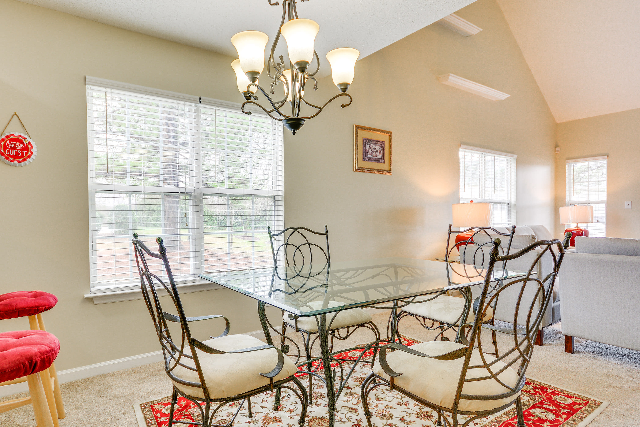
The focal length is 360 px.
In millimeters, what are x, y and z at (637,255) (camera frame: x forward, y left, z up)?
(2665, -2154, -294)

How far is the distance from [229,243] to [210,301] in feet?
1.61

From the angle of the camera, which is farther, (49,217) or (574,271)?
(574,271)

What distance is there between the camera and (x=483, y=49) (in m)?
5.41

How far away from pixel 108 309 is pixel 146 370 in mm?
506

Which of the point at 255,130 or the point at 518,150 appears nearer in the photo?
the point at 255,130

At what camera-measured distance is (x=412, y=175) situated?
4.36 m

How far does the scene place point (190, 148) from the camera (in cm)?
276

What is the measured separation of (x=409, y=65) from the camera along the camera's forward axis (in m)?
4.35

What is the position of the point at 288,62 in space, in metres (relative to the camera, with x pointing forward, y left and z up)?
(3.22, 0.29, 1.32)

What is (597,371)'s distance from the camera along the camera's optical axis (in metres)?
2.64

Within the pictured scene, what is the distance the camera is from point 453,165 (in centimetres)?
487

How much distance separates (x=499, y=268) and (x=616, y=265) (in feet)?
2.82

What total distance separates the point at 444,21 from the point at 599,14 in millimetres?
2126

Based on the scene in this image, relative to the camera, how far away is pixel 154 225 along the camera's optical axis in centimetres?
260

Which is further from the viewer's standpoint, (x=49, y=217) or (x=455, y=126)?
(x=455, y=126)

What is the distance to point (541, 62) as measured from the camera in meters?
6.00

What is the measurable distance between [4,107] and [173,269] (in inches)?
57.4

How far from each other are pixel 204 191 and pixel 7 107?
131 centimetres

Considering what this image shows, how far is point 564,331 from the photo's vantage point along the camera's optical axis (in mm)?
3015

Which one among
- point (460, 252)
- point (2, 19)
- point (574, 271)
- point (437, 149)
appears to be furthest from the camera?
point (437, 149)

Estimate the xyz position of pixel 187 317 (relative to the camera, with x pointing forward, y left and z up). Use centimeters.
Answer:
(244, 92, -72)

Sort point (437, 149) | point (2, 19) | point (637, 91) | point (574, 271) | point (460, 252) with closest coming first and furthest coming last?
1. point (2, 19)
2. point (574, 271)
3. point (460, 252)
4. point (437, 149)
5. point (637, 91)
